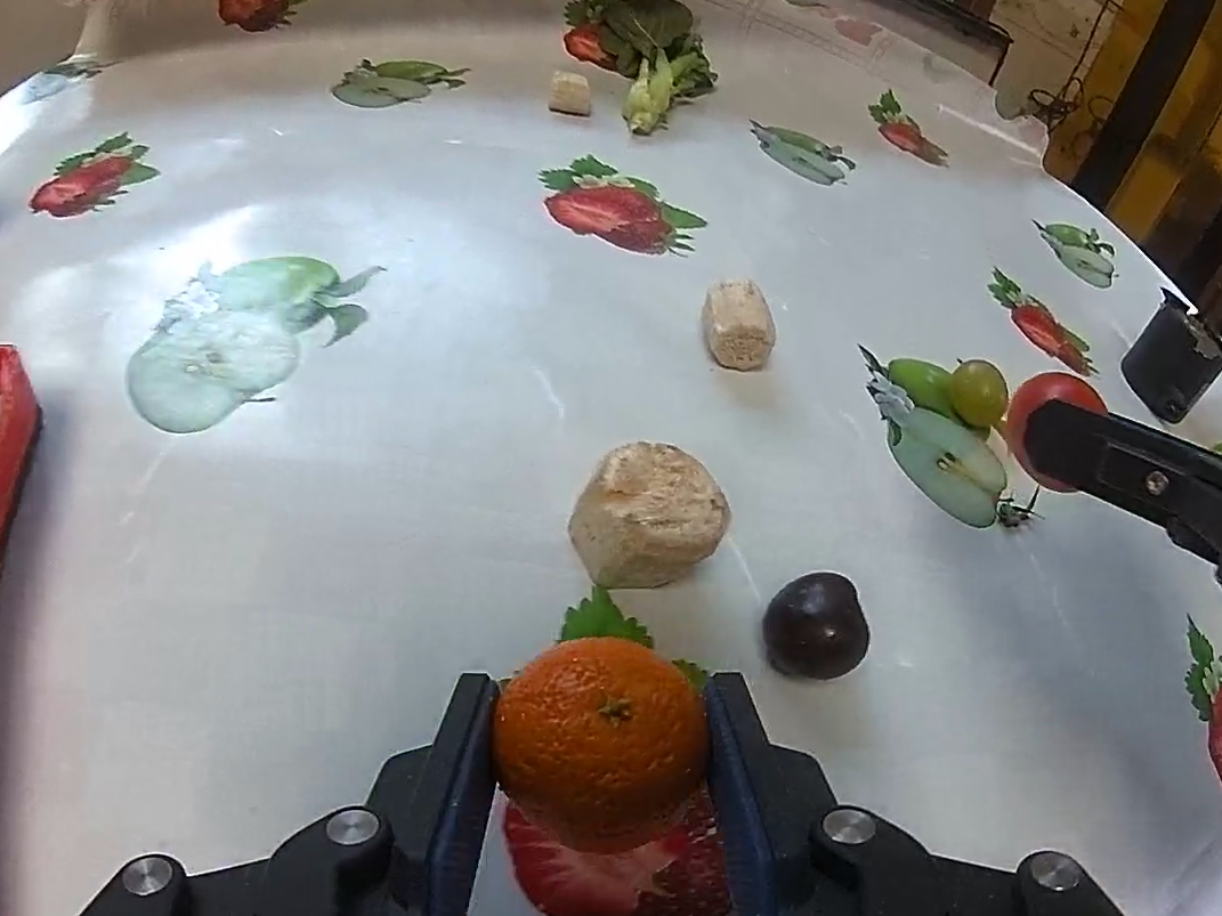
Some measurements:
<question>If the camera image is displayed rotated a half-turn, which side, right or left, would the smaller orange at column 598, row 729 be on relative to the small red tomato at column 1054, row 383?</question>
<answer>right</answer>
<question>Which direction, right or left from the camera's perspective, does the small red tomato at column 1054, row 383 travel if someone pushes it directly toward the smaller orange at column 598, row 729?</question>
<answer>left</answer>
